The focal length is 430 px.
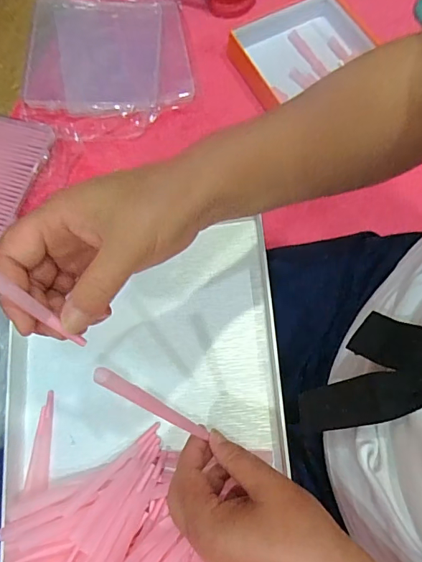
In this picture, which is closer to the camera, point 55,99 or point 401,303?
point 401,303

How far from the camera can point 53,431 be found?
1.287 ft

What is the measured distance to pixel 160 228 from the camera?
0.249m

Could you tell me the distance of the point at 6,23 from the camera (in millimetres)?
810

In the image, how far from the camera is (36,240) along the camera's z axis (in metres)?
0.243

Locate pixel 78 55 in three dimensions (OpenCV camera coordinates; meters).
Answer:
(-0.213, -0.349, 0.741)

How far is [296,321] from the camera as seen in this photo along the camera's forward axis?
1.281 ft

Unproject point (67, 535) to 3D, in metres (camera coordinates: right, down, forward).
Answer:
(-0.118, 0.211, 0.323)

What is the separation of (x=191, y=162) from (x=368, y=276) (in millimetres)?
206

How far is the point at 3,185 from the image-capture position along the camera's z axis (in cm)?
64.2

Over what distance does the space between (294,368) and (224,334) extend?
0.239 feet

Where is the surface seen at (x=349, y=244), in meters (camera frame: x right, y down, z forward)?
(0.140, -0.032, 0.453)

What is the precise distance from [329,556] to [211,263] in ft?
0.922

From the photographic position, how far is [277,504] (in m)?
0.246

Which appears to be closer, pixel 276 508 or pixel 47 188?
pixel 276 508

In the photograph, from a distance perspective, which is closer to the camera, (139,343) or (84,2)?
(139,343)

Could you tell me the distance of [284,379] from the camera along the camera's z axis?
38.2 centimetres

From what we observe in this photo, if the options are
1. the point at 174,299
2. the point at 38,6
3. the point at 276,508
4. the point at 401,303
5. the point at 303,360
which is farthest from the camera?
the point at 38,6

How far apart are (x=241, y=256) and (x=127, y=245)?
215 millimetres

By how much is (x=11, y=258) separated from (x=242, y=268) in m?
0.240

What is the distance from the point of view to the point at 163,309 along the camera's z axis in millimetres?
427

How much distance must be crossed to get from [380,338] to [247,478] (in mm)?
127

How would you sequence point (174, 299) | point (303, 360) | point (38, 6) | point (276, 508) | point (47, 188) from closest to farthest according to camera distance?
point (276, 508), point (303, 360), point (174, 299), point (47, 188), point (38, 6)
